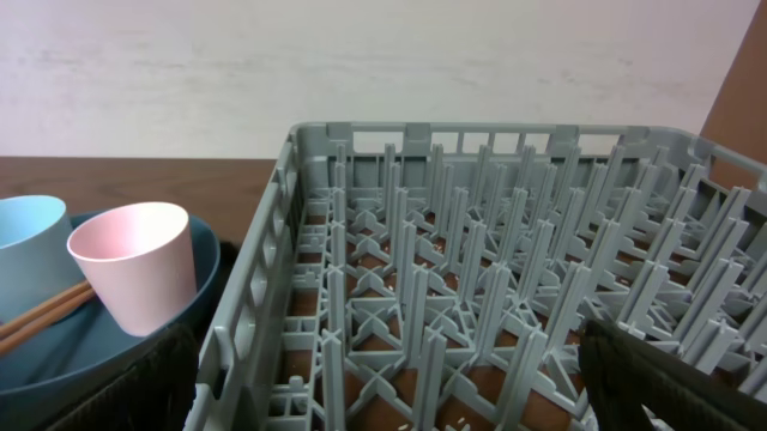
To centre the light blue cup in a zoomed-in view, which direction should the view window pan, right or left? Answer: Left
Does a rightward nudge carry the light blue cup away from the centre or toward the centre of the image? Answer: Toward the centre
